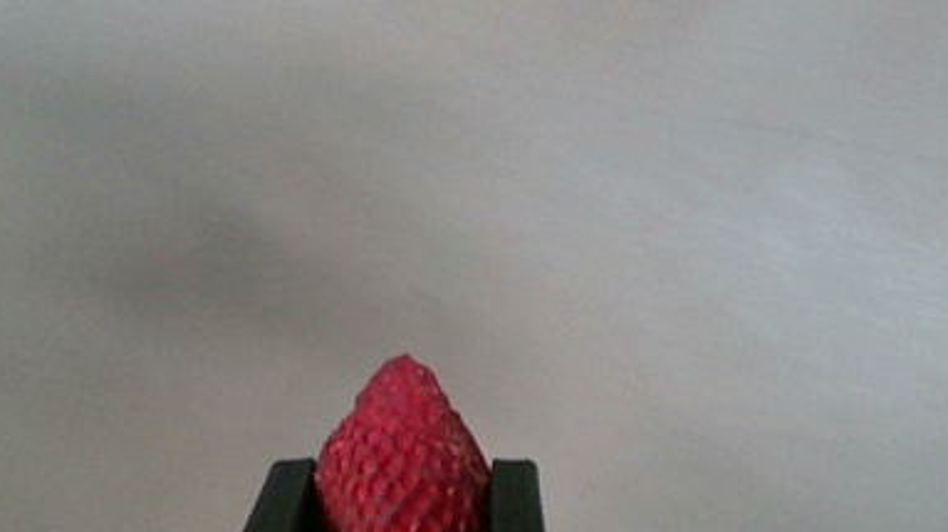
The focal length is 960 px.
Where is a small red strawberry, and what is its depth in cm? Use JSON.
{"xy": [402, 468], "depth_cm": 14.0}
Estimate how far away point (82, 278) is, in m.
0.297
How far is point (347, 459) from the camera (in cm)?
14.5
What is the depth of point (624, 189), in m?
0.293
